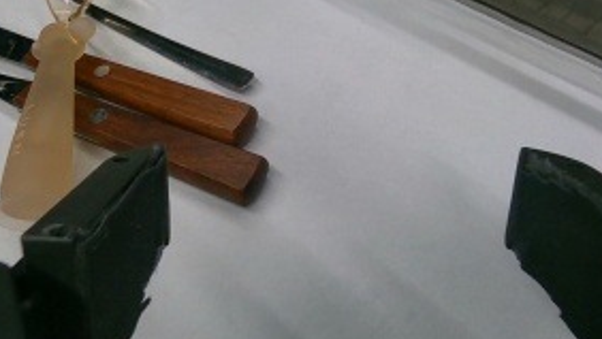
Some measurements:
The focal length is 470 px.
Say the depth of the knife at 137,94.
[A] 159 mm
[B] 82 mm

[A]

depth of the point at 54,250
[A] 19 mm
[B] 11 mm
[C] 61 mm
[D] 34 mm

[C]

Estimate depth: the point at 39,265.
[A] 40 mm
[B] 62 mm

[B]

Can you tell how far the point at 395,220 is from the camera?
[A] 372 mm
[B] 87 mm
[C] 229 mm
[D] 141 mm

[D]

Which sits further from the lens, the point at 105,320 or the point at 80,41?
[A] the point at 80,41
[B] the point at 105,320

[A]

Of the point at 583,37 and the point at 588,278, which has the smaller depth?
[A] the point at 583,37
[B] the point at 588,278

[B]

